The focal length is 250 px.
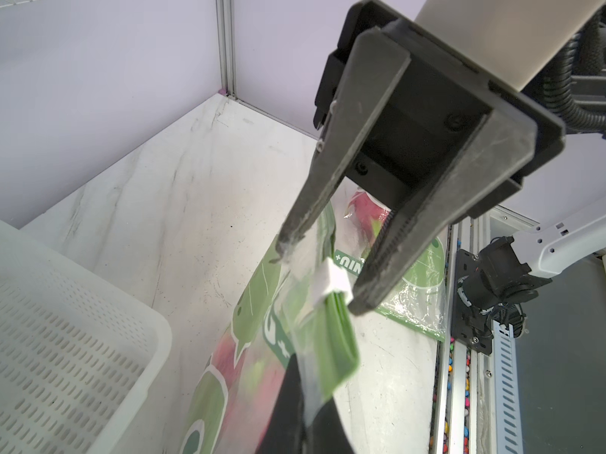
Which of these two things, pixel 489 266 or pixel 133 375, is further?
pixel 489 266

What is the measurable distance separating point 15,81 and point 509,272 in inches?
30.40

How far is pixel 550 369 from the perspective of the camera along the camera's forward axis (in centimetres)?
45.9

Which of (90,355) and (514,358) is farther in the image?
(514,358)

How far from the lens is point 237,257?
0.471 metres

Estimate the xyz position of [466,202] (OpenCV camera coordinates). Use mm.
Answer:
(58, -8, 89)

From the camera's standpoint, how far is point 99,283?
11.98 inches

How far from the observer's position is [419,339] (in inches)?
17.53

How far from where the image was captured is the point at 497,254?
1.342 ft

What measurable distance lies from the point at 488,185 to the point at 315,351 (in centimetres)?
7.9

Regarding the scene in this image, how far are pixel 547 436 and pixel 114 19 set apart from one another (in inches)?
37.74

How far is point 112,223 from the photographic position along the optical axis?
462 mm

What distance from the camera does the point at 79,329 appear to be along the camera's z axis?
1.187 feet

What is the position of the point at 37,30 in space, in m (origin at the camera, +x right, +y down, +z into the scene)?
(-0.373, -0.260, 0.362)

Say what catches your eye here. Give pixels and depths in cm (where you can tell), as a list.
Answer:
- bag [306, 386]: 7.6 cm
- slider [331, 284]
- green zip strip [337, 337]

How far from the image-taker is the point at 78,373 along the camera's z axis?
33.5 centimetres

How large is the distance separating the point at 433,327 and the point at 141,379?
43.7cm

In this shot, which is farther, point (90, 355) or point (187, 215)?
point (187, 215)
